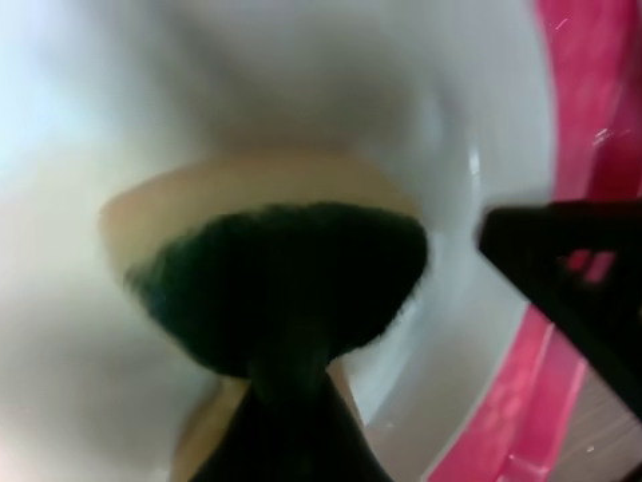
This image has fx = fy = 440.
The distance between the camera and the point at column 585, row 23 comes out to 5.5 in.
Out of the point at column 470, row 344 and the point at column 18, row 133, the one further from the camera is the point at column 470, row 344.
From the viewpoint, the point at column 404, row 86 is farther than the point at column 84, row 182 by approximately 1.1 in.
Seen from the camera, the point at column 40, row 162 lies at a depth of 2.7 in.
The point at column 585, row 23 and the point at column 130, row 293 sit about 6.1 in from each other.
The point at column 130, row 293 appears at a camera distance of 3.3 in.
